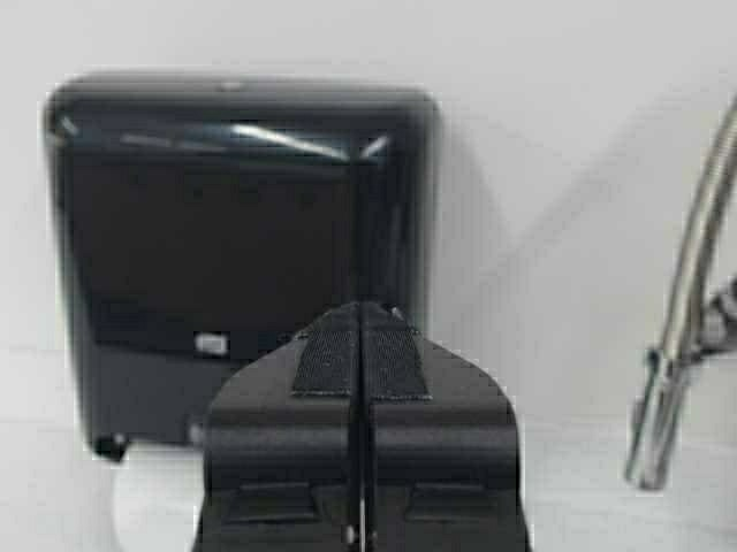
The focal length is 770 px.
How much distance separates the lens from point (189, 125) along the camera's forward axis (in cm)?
55.6

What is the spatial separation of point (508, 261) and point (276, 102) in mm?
278

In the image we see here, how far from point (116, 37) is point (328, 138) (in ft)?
0.98

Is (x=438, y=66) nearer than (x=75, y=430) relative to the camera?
Yes

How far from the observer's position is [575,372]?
29.57 inches

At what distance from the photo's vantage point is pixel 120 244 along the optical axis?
594 mm

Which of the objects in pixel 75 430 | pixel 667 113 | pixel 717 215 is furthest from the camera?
pixel 75 430

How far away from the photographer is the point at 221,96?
56.9cm

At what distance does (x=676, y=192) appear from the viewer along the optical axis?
0.67 meters

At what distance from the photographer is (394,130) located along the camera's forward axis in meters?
0.54

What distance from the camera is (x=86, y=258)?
1.998 ft

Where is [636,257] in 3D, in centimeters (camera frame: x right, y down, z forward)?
(24.1, -3.9, 69.5)

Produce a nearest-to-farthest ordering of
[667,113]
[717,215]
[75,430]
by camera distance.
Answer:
1. [717,215]
2. [667,113]
3. [75,430]

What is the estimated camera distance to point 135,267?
23.51 inches

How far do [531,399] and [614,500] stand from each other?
0.456ft

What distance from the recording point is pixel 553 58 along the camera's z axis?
643 millimetres

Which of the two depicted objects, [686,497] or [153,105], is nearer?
[153,105]

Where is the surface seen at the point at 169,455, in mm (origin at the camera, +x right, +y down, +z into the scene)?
(-179, 139, 676)

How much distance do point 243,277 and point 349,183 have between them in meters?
0.11

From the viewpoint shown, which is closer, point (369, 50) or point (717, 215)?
point (717, 215)

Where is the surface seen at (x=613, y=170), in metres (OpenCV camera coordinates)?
(0.212, -0.113, 0.670)

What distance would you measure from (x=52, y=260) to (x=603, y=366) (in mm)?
581

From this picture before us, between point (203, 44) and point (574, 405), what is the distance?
49.7 cm
